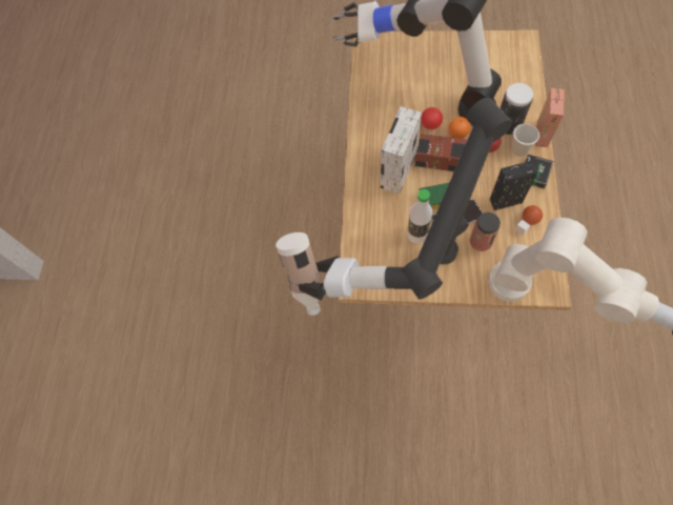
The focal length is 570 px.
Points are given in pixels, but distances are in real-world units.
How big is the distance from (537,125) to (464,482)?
1.28 meters

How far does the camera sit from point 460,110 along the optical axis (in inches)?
71.31

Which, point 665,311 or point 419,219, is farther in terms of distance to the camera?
point 419,219

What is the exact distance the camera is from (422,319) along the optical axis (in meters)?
2.37

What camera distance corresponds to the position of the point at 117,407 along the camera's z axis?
228.8cm

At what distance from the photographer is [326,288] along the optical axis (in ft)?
3.87

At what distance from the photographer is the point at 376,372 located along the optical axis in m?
2.29

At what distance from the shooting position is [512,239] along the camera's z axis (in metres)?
1.65

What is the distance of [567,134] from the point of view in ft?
8.86

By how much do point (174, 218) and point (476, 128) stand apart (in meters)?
1.85

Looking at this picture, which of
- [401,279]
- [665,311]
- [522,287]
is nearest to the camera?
[401,279]

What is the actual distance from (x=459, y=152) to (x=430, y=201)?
6.82 inches

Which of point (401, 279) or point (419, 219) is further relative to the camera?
point (419, 219)

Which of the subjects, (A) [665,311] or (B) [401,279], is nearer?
(B) [401,279]

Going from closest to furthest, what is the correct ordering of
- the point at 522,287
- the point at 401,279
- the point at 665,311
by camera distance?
the point at 401,279 → the point at 665,311 → the point at 522,287

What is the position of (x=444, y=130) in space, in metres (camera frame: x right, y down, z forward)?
(0.341, -0.383, 1.815)

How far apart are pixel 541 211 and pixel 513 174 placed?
162 mm

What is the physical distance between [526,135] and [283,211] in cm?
120.5

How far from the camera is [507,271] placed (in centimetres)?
145.5

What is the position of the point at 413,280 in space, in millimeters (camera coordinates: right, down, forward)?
(151, 55, 1122)

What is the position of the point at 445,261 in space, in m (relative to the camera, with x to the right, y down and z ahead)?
(0.304, 0.025, 1.602)

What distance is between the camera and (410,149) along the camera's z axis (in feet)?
5.39

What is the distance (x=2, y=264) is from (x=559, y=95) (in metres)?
2.23
